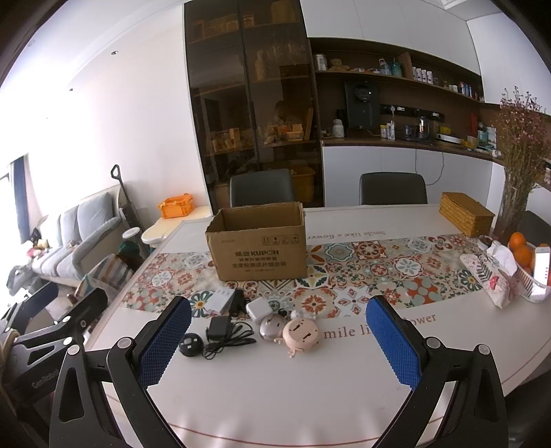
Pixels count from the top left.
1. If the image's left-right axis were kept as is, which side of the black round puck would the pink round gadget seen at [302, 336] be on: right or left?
right
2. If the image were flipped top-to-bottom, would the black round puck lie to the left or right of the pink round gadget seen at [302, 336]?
left
